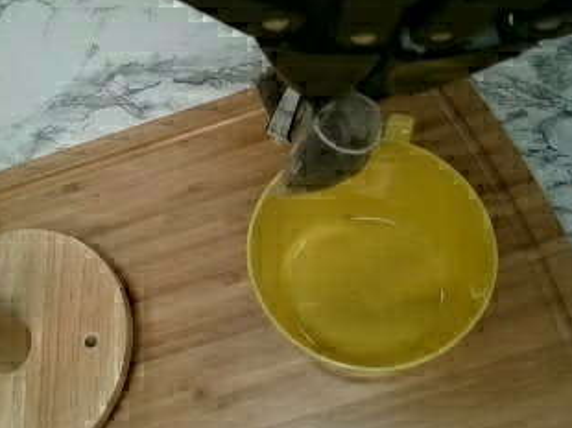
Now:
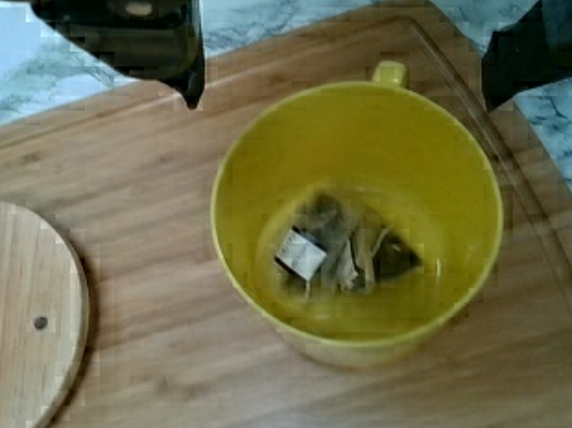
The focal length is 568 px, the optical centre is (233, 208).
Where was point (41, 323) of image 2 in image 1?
[91, 342]
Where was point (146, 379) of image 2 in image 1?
[184, 389]
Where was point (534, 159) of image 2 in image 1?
[526, 192]
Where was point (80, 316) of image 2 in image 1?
[125, 335]
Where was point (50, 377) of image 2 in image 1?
[101, 389]
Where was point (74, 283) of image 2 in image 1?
[119, 305]
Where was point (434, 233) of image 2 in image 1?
[438, 260]
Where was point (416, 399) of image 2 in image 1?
[422, 406]
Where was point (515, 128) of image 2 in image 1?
[510, 163]
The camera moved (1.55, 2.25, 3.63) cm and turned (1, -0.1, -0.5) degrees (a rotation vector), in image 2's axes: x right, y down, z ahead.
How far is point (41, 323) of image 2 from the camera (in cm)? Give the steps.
In image 1: (91, 342)
Lens distortion: small
Without the rotation = (91, 342) rotated by (-1, 0.1, 0.5) degrees = (90, 351)
Parallax in x = 90 - 41 = 49 px
Pixels from centre = 90 - 233 = -143 px
Depth = (focal length * move right - pixels from centre * move ahead) / parallax = (568 * 1.55 - (-143) * 3.63) / 49 = (880.4 - (-519.09)) / 49 = 1399.49 / 49 = 28.6 cm
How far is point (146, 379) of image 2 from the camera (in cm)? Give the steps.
In image 1: (184, 389)
Lens distortion: small
Without the rotation = (184, 389) rotated by (-1, 0.1, 0.5) degrees = (183, 400)
Parallax in x = 183 - 146 = 37 px
Pixels from centre = 183 - 233 = -50 px
Depth = (focal length * move right - pixels from centre * move ahead) / parallax = (568 * 1.55 - (-50) * 3.63) / 37 = (880.4 - (-181.5)) / 37 = 1061.9 / 37 = 28.7 cm
